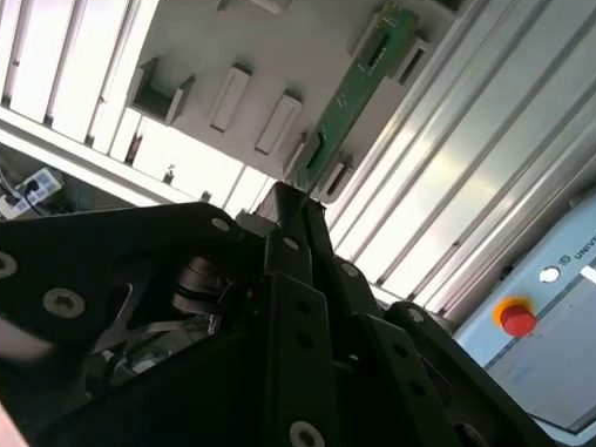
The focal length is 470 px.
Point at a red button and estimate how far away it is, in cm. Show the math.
Location: (517, 320)
Edges: (505, 308), (529, 332)
Size in the image = √((529 - 505)² + (332 - 308)²) = 34 px
Actual size ≈ 3.0 cm
Depth = focal length × actual size / size in the image = 470 × 3.0 / 34 = 41.5 cm
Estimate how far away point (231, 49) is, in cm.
37.3
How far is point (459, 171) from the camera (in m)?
0.419
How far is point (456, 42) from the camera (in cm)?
36.5
